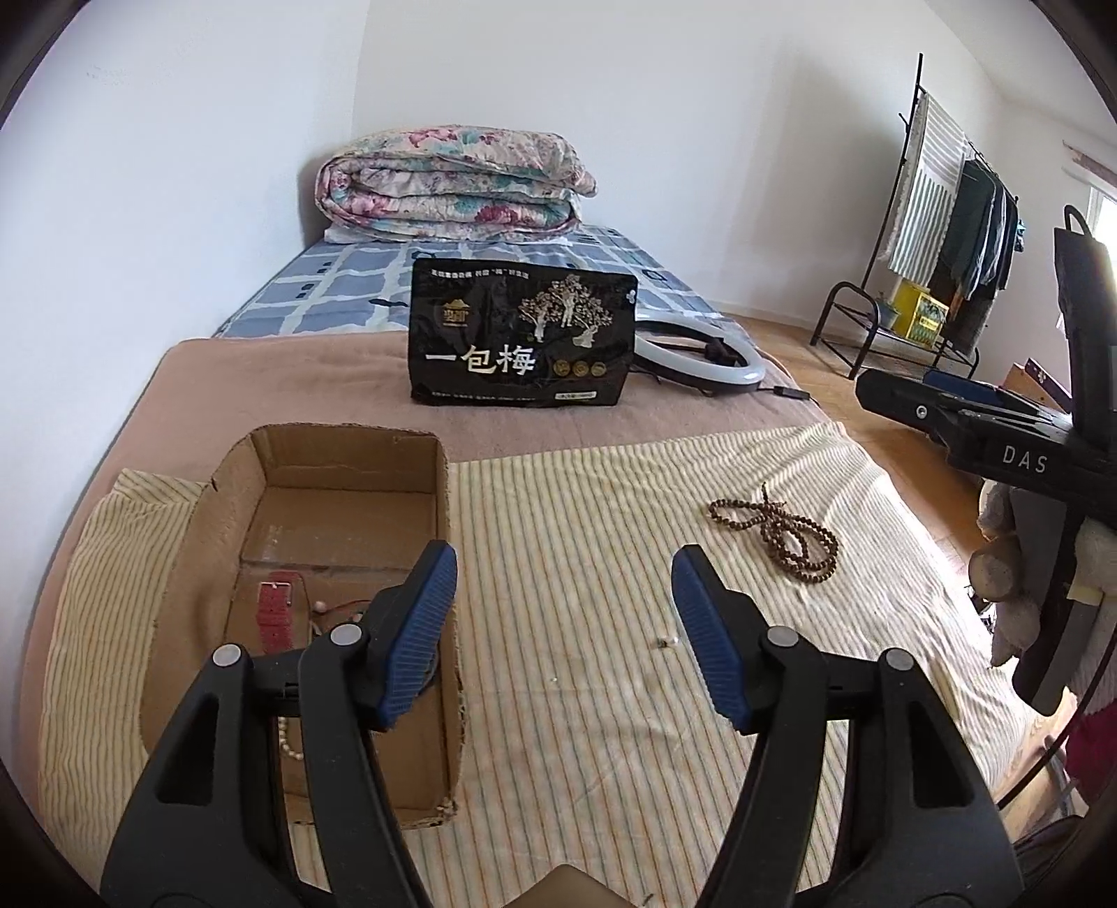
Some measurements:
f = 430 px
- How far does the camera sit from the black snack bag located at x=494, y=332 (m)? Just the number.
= 0.421
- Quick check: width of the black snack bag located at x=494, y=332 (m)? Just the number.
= 0.149
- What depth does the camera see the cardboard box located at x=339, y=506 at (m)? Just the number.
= 0.305
